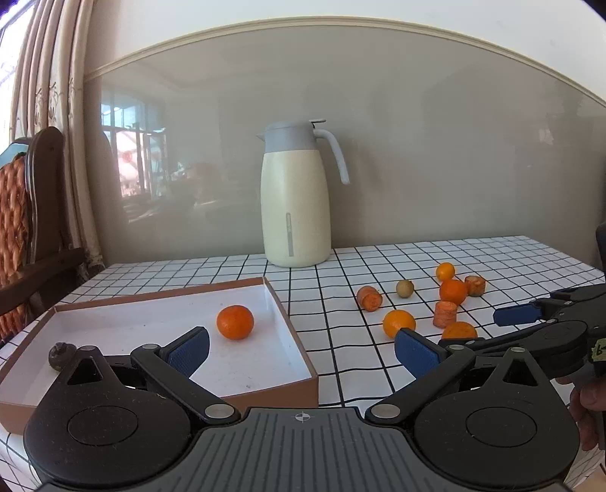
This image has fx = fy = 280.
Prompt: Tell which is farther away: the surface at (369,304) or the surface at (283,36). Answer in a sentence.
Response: I'd go with the surface at (283,36).

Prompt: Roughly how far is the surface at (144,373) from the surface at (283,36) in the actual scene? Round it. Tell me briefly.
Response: 70 centimetres

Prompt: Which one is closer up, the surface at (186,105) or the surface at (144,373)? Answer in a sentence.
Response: That's the surface at (144,373).

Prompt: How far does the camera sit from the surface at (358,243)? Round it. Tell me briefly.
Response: Looks like 66 centimetres.

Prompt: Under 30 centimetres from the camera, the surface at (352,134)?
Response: no

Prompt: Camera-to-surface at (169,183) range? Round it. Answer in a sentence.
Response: That's 61 centimetres.

